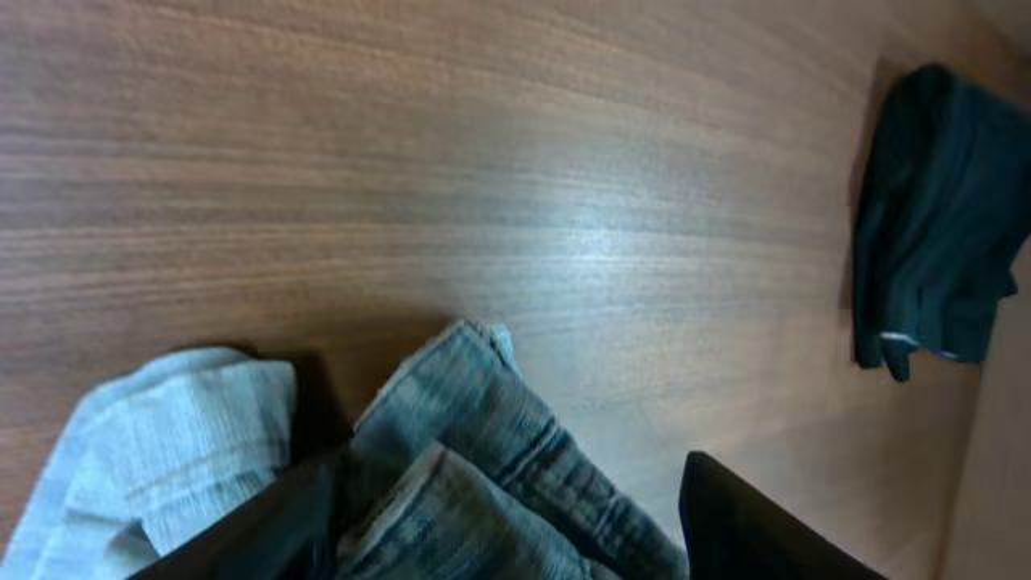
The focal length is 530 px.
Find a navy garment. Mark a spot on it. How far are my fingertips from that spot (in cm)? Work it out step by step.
Where the fingertips would meet: pixel (511, 476), depth ≈ 9.5 cm
Navy garment: pixel (943, 226), depth ≈ 43.6 cm
Forward = object depth - fingertip depth = 43.6 - 9.5 = 34.1 cm
Right of the fingertips ≈ 36.1 cm
Down from the fingertips ≈ -8.9 cm
Straight-line distance = sqrt(forward^2 + right^2 + down^2) = sqrt(34.1^2 + 36.1^2 + (-8.9)^2) = 50.5 cm
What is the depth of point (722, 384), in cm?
35.9
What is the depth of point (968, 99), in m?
0.405
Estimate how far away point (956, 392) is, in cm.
67.1
